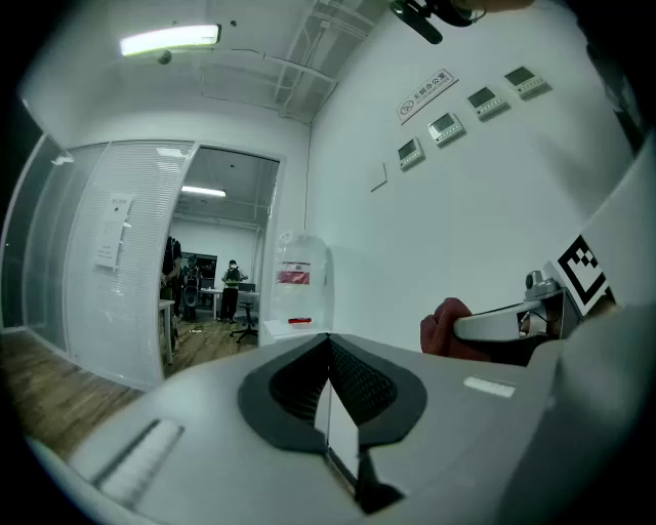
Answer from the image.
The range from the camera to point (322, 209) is 997 millimeters.
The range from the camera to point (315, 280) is 725 millimeters.
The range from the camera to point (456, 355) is 134 millimeters.
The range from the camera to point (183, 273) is 2822 millimeters.
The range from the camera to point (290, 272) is 692 millimeters.
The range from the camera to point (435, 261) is 338 millimeters.
